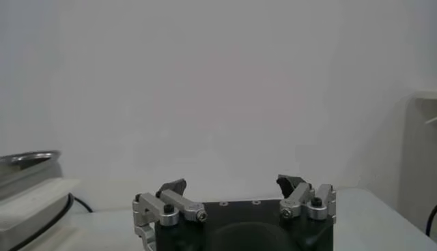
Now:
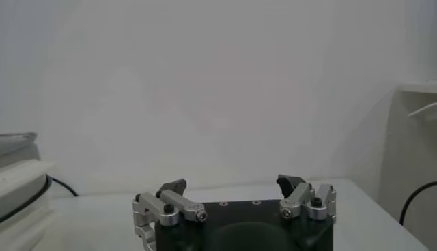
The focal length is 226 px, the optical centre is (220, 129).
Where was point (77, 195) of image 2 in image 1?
[92, 211]
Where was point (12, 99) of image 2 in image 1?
[31, 118]
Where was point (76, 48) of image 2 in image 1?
[92, 67]
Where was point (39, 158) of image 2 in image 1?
[62, 176]
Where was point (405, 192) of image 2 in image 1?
[427, 201]
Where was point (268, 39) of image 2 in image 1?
[279, 52]
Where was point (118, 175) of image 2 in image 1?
[133, 190]
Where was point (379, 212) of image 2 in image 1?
[403, 224]
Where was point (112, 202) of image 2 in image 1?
[127, 217]
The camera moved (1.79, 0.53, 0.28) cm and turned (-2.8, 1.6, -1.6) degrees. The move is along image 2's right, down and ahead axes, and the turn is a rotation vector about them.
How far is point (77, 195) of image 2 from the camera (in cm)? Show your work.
In image 1: (92, 211)
Lens distortion: small
Corrected for the turn = (92, 211) rotated by (2.8, -1.6, 1.6) degrees = (84, 196)
Shift in x = 84 − 77 = 7 px, too small to triangulate
Estimated depth ≈ 62.4 cm
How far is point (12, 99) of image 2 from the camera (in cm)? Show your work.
In image 1: (31, 118)
Lens distortion: small
Corrected for the turn = (31, 118) rotated by (2.8, -1.6, 1.6) degrees = (20, 101)
Shift in x = 20 − 12 = 8 px, too small to triangulate
Estimated depth ≈ 57.0 cm
